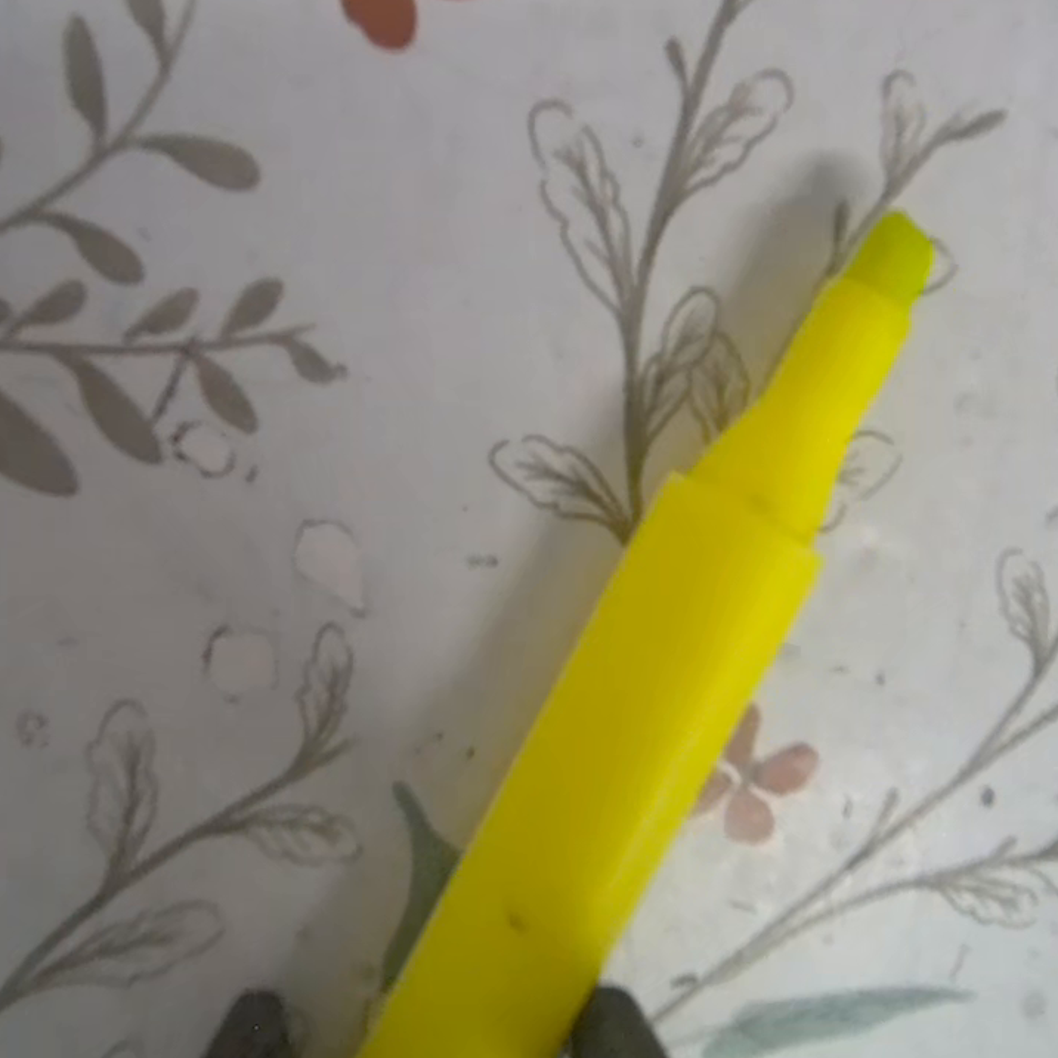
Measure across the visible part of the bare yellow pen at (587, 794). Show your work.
True span: about 1.4 cm
Edge pixels: (516, 757), (672, 839)
Span in pixels = sqrt((672 - 516)^2 + (839 - 757)^2) = 176 px
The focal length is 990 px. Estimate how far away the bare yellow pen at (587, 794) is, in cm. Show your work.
Depth = focal length * true span / span in pixels = 990 * 1.4 / 176 = 7.9 cm
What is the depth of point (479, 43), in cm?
7.9
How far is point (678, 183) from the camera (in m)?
0.08
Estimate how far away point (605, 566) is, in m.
0.09
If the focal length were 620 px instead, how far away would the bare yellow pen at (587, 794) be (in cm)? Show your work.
Depth = focal length * true span / span in pixels = 620 * 1.4 / 176 = 4.9 cm
